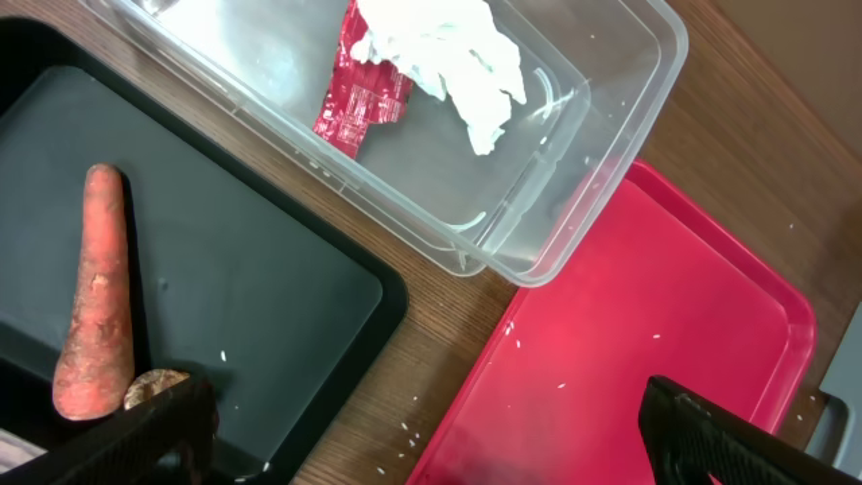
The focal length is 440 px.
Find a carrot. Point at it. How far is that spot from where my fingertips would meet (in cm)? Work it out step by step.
Where the fingertips would meet: pixel (428, 398), depth ~ 9.5 cm
Carrot: pixel (94, 372), depth ~ 23.9 cm
Forward = object depth - fingertip depth = 23.9 - 9.5 = 14.4 cm
Right of the fingertips ~ -18.5 cm
Down from the fingertips ~ 3.7 cm
Total distance = sqrt(forward**2 + right**2 + down**2) = sqrt(14.4**2 + (-18.5)**2 + 3.7**2) = 23.7 cm
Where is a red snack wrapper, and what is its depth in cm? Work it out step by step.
Location: (369, 89)
Opposite edges: (332, 73), (408, 94)
Size in the image = sqrt((408 - 332)**2 + (94 - 73)**2) = 79 px
Actual size ~ 5.0 cm
Distance = focal length * actual size / size in the image = 440 * 5.0 / 79 = 27.8 cm
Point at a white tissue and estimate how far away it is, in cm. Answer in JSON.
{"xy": [435, 35], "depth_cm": 28.1}
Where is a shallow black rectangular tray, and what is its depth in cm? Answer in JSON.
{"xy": [259, 287], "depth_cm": 29.3}
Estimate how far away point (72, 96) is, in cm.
26.2
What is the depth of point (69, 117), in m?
0.262
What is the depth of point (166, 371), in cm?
27.1
